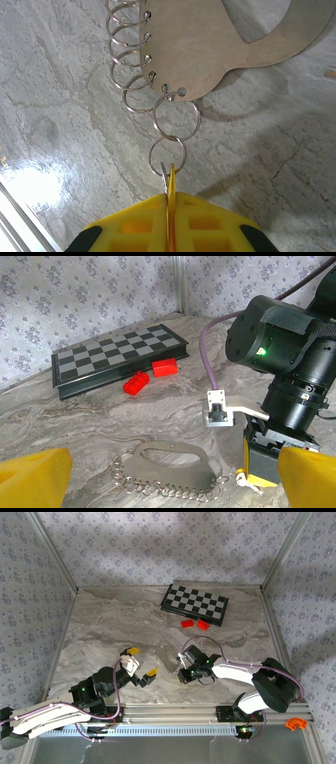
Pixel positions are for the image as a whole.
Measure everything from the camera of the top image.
pointing at the mostly hidden key @ x=171, y=181: required horizontal and vertical move

Right by 0.000 metres, then up by 0.014 metres

